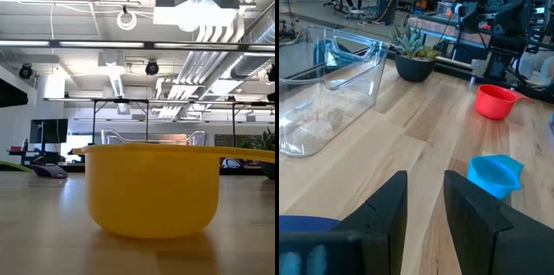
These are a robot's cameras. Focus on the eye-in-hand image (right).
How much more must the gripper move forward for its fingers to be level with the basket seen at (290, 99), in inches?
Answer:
Approx. 6.5 in.
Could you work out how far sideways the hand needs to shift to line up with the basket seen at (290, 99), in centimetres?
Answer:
For the basket seen at (290, 99): 13.4 cm left.
